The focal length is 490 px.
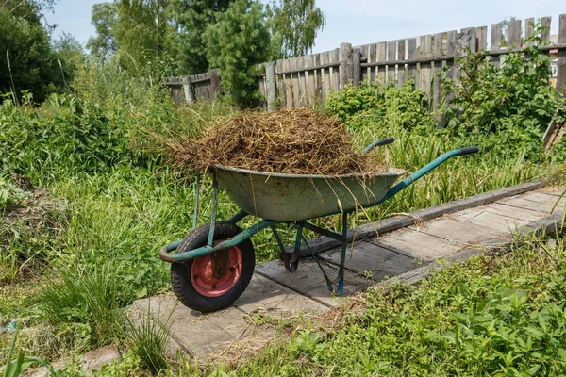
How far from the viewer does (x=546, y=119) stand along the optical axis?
6.12 metres

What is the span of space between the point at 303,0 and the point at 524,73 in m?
23.0

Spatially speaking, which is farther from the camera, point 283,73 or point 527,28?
point 283,73

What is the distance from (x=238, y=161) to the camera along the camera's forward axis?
2.36 m

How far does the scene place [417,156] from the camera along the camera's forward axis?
521 centimetres

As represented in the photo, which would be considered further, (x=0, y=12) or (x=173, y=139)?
(x=0, y=12)

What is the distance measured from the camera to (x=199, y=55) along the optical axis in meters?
17.5

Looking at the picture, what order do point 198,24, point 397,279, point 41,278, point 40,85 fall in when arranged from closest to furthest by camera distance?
point 397,279 < point 41,278 < point 40,85 < point 198,24

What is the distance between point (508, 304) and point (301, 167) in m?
1.11

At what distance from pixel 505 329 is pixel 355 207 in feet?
3.02

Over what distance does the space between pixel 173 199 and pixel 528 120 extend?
14.8ft

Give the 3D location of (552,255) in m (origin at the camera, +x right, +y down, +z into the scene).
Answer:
(1.64, 0.41, 3.01)

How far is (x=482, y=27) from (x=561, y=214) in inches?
142

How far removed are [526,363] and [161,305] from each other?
1731mm

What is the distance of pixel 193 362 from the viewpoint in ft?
6.86

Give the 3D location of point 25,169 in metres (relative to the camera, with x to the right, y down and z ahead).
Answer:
(-2.27, -0.17, 4.37)

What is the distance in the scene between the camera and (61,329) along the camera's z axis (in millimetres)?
2307

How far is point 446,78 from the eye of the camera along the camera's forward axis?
22.1 ft

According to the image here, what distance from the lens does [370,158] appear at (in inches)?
105

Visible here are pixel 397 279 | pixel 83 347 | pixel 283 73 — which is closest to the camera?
pixel 83 347

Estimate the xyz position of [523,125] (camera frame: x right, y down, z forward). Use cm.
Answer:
(302, -79, 622)

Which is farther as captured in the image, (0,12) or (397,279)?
(0,12)

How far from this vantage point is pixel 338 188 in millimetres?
2465
